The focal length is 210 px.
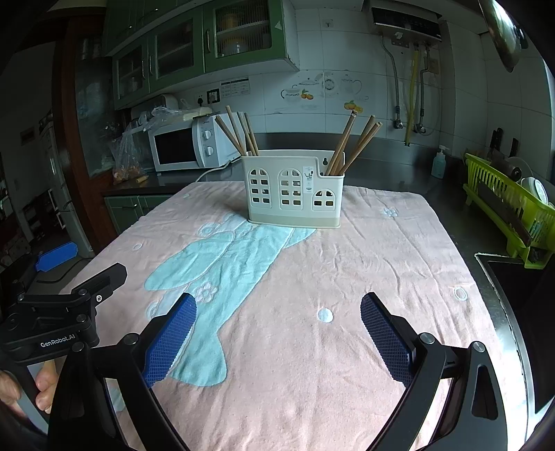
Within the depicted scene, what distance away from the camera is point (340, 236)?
0.394 m

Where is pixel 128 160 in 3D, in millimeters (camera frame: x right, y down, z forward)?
(-879, -447, 988)

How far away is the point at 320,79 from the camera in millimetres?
870

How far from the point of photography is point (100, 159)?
3.295 feet

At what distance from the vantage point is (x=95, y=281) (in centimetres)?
10.8

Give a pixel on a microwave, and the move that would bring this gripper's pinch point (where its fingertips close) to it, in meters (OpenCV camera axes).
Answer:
(190,145), offset (-0.399, -0.455, 0.741)

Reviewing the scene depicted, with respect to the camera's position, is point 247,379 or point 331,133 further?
point 331,133

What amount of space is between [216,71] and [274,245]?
855mm

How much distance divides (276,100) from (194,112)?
44.0 cm

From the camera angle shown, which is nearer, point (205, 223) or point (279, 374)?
point (279, 374)

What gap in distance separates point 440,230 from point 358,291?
29.8cm

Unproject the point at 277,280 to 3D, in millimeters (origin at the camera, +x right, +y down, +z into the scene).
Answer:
(1, 65, 311)

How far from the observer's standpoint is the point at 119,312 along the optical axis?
0.253 m

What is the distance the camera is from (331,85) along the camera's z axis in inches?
34.44

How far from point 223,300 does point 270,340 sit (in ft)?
0.304

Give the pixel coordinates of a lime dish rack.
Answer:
[506,204]

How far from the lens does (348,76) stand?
0.819 m

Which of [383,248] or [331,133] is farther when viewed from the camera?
[331,133]

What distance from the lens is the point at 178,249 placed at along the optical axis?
38.6 cm
